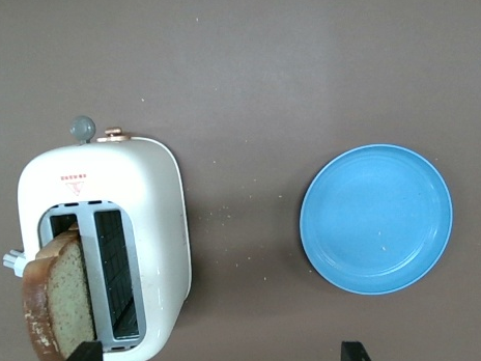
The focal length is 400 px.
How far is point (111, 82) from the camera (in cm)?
50.7
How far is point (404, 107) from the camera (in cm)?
51.8
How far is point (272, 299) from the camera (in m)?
0.558
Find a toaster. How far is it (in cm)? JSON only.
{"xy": [115, 187], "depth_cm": 36.4}
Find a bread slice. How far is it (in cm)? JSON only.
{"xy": [55, 290], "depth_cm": 32.7}
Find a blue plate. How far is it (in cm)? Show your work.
Pixel: (377, 209)
Edges: (301, 219), (451, 219)
Apparent span = 451 - 301 = 150 px
Real span: about 19.7 cm
Distance from the camera = focal length * real span / apparent span = 400 * 19.7 / 150 = 52.5 cm
